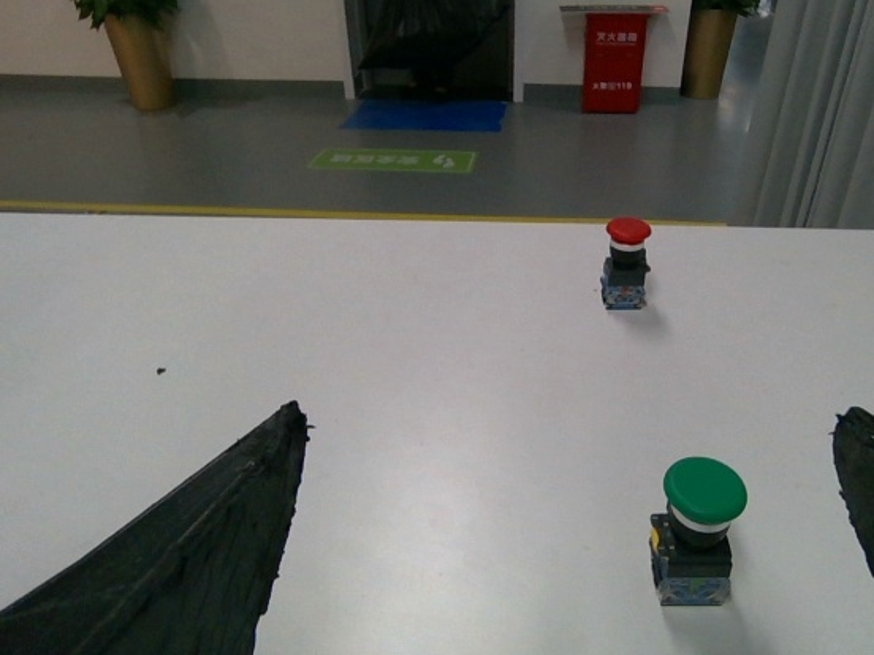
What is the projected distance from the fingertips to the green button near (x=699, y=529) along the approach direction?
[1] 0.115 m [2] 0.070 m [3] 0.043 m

[1]

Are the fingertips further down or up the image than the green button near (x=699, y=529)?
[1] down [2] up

[2]

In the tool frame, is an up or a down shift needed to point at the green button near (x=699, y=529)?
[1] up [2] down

[2]

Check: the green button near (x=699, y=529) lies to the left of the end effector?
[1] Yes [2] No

[2]

